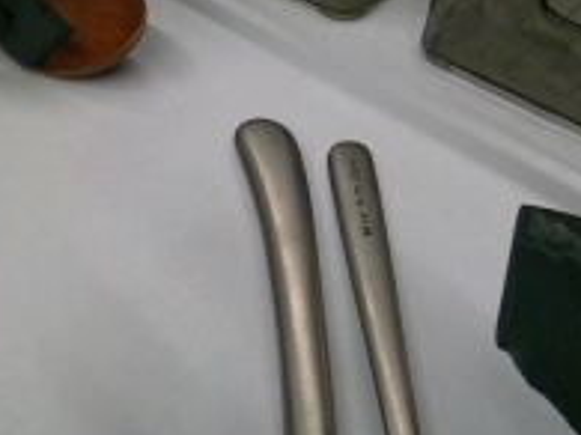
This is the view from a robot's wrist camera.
Q1. What's the depth to the spot at pixel column 466, row 347?
A1. 16.1 cm

Q2. What's the depth to the spot at pixel column 409, row 350?
A2. 15.9 cm

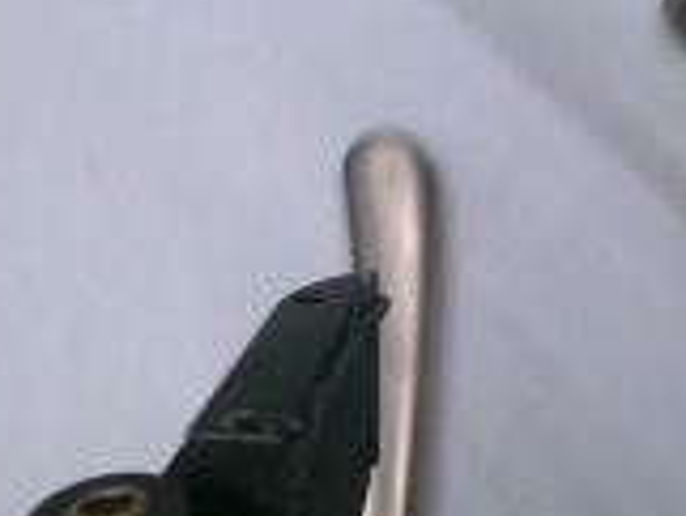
Q3. What's the depth to the spot at pixel column 406, row 104?
A3. 19.6 cm

Q4. What's the depth to the spot at pixel column 125, row 19?
A4. 21.7 cm

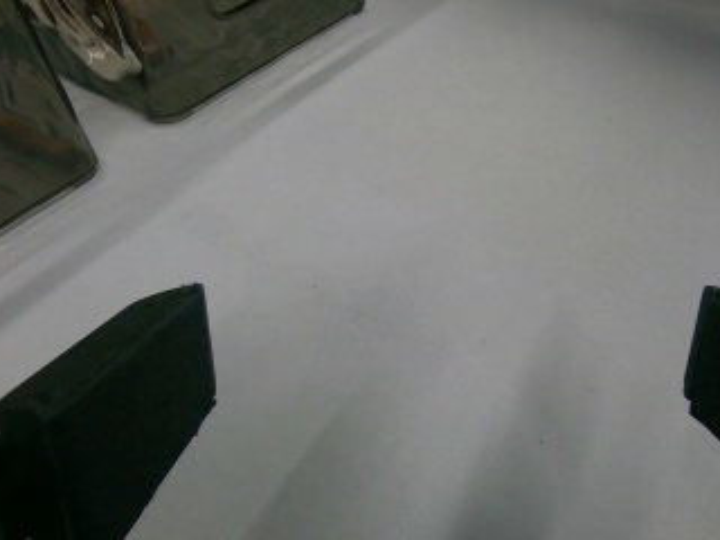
Q5. What's the depth to the spot at pixel column 347, row 59?
A5. 24.7 cm

Q6. What's the depth to the spot at pixel column 192, row 500?
A6. 11.9 cm

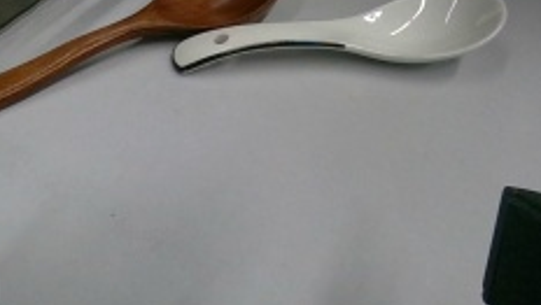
Q7. What's the depth to the spot at pixel column 122, row 87?
A7. 19.2 cm

Q8. What's the depth to the spot at pixel column 455, row 266?
A8. 16.2 cm

